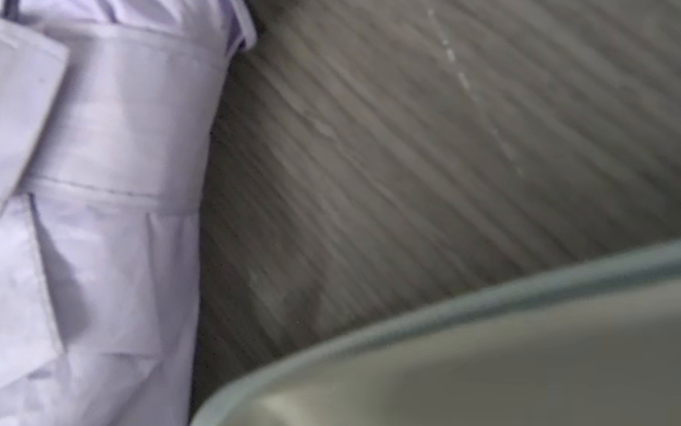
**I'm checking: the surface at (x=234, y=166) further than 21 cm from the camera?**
no

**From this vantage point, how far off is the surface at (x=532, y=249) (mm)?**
approximately 98 mm

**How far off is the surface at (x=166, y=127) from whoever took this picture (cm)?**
approximately 8.9 cm

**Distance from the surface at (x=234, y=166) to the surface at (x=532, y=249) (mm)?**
approximately 62 mm

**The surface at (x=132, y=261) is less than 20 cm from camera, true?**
yes

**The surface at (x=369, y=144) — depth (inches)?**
approximately 4.2 in

